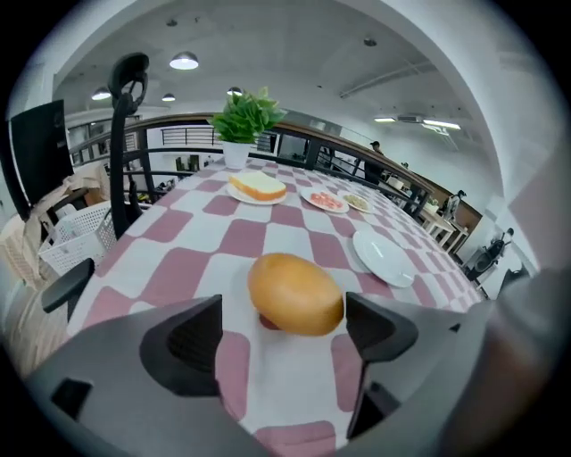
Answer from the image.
Depth order question: does the surface at [235, 196] come after the orange-brown bun at pixel [296, 293] going away from the camera?
Answer:
Yes
how far the surface at [235, 196] from the orange-brown bun at pixel [296, 293]
(in centimeters)
Answer:
27.5cm
Which sits in front relative to the camera, the surface at [408, 200] or the surface at [270, 182]?
Answer:
The surface at [270, 182]
